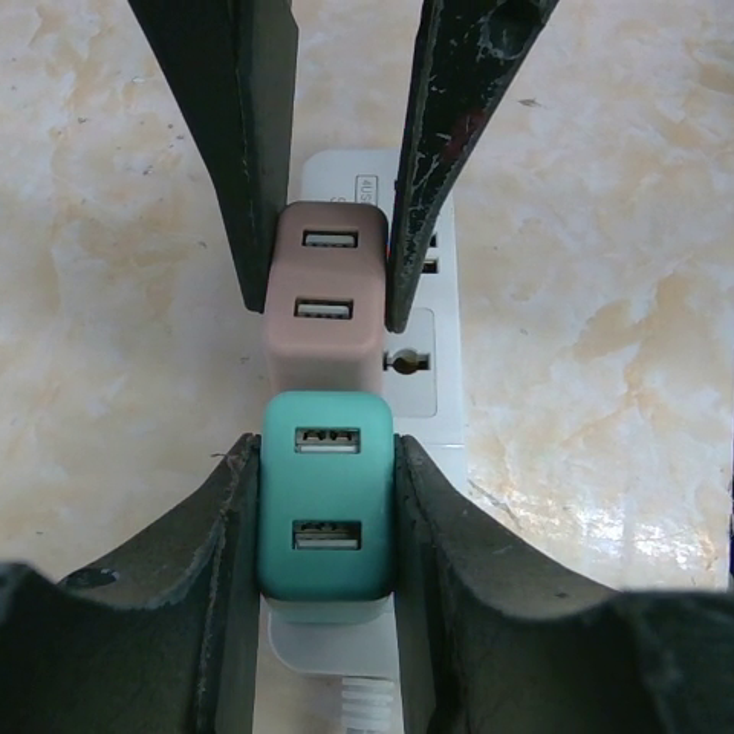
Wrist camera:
Query: Applying a synthetic depth-of-field filter focused right near the lens, which would lose more detail, the white strip or the green plug? Format: JSON
Result: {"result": "the white strip"}
Query: Suppose both were swapped for identical balls at the same spots. Which ball would appear larger, the white strip or the green plug? Format: JSON
Result: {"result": "the green plug"}
